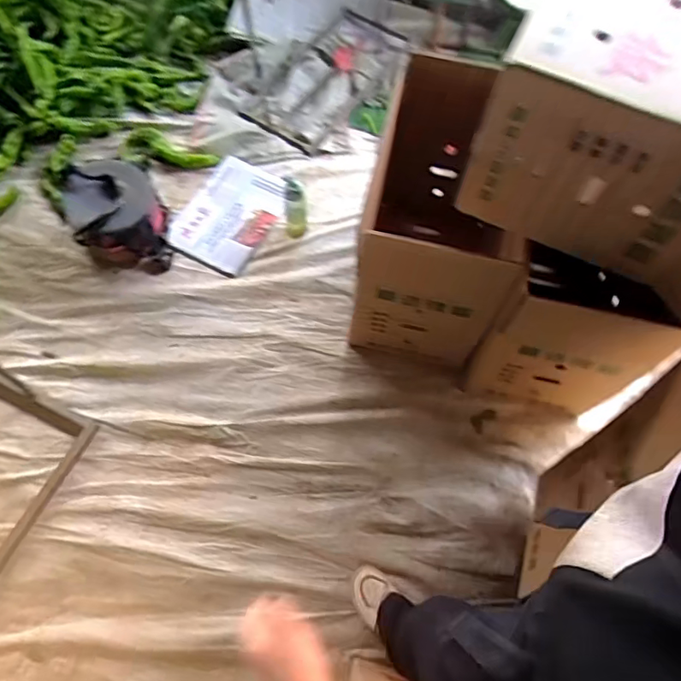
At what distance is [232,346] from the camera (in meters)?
1.561

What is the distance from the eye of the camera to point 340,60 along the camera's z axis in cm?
211.3

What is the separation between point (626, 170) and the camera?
829 millimetres

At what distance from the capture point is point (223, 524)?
4.435 feet

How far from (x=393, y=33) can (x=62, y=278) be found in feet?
5.225

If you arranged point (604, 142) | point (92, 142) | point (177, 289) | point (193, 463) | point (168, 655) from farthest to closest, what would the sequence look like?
point (92, 142)
point (177, 289)
point (193, 463)
point (168, 655)
point (604, 142)

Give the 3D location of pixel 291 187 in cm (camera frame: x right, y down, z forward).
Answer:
(-14.5, -44.9, 157.1)

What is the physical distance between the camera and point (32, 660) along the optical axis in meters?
1.220

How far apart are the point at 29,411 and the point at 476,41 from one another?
207.1cm

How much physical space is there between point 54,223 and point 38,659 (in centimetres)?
125.0

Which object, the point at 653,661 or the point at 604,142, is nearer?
the point at 653,661

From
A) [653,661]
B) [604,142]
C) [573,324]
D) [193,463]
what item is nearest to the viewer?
[653,661]

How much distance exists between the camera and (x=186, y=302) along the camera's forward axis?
1.620 m

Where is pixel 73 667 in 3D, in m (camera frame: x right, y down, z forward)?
(-0.607, 0.743, 1.214)

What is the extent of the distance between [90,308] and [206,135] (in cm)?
76.4

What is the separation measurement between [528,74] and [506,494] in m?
1.003

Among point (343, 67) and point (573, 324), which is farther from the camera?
point (343, 67)

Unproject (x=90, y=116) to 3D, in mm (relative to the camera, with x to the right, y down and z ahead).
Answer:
(-915, -818, 1956)

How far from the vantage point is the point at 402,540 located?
1335 millimetres

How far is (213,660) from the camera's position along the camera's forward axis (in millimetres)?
1227

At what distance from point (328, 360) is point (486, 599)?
2.409 feet

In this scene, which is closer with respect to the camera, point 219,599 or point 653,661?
point 653,661

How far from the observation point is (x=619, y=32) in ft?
2.717
